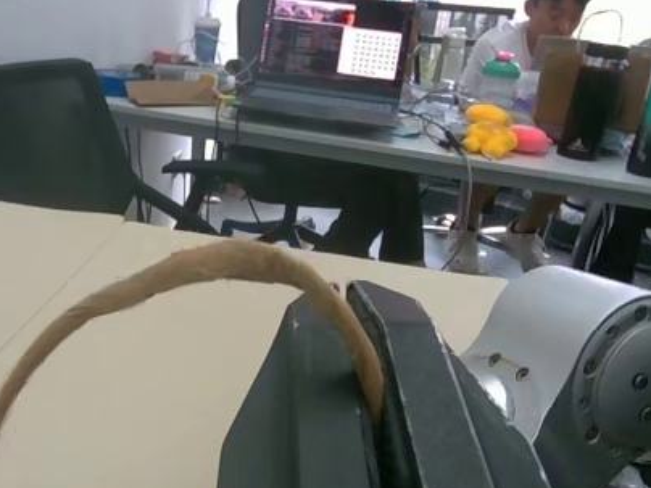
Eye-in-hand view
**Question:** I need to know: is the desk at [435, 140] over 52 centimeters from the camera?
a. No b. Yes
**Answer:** b

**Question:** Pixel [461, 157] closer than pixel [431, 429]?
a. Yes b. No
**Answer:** b

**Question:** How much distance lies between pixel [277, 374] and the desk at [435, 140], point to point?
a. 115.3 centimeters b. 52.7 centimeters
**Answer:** a

